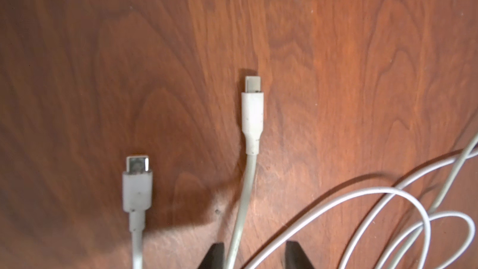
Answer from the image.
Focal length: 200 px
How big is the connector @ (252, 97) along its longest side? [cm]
Around 3.7 cm

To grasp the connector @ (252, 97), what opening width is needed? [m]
Around 0.011 m

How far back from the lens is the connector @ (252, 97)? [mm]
Around 95 mm

